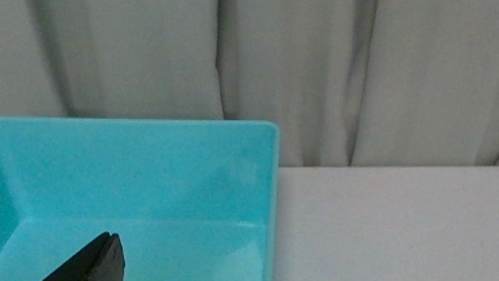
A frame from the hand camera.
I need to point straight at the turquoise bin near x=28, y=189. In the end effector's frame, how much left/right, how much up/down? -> 22.9 cm to the left, 21.4 cm down
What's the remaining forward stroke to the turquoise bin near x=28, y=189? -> approximately 29.9 cm
